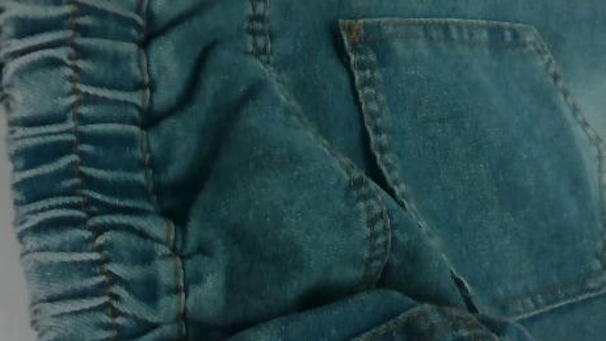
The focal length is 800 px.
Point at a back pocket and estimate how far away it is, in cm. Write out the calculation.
Position in the image: (485, 150)
Opposite edges: (450, 20), (541, 311)
Size in pixels = √((541 - 450)² + (311 - 20)²) = 305 px
Physical size ≈ 11.3 cm
Depth = focal length · physical size / size in pixels = 800 · 11.3 / 305 = 29.6 cm
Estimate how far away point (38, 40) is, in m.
0.197
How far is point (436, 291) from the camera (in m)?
0.246
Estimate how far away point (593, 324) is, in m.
0.301
